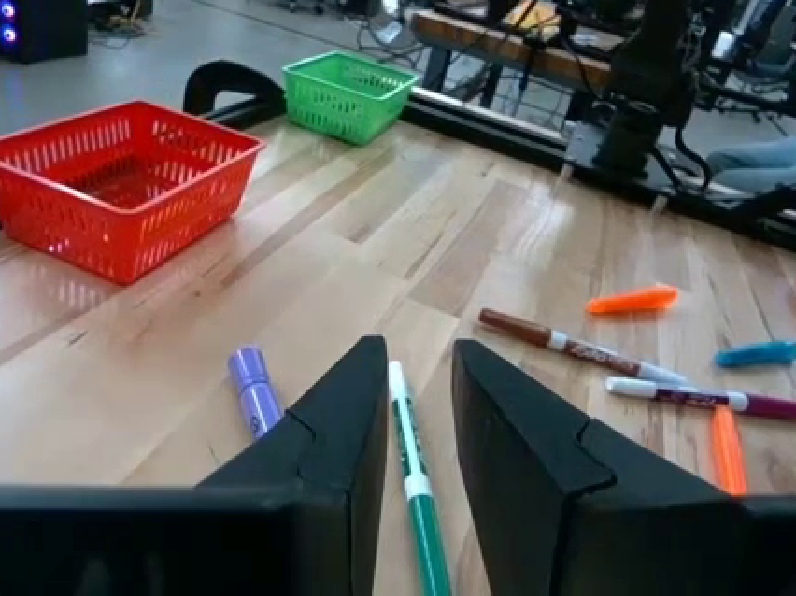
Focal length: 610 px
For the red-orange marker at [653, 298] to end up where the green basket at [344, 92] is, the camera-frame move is 247 mm to the left, 205 mm up and 162 mm forward.
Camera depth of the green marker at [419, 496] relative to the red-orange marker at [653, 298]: closer.
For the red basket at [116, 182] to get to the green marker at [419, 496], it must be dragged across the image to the right.
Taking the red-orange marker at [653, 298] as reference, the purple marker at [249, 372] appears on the left side in the photo.
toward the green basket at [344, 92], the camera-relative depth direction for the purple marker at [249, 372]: farther
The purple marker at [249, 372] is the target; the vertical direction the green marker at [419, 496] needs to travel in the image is up.
